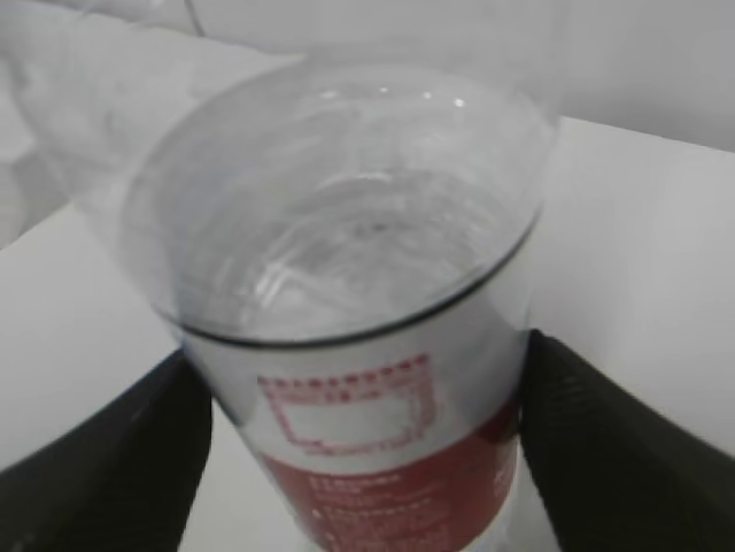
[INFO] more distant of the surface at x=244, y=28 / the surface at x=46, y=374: the surface at x=244, y=28
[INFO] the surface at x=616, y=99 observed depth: 32.7 cm
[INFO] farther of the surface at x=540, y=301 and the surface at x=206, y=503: the surface at x=540, y=301
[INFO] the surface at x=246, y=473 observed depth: 18.0 cm
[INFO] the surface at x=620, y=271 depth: 21.4 cm
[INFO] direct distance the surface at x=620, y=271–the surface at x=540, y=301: 3.4 cm
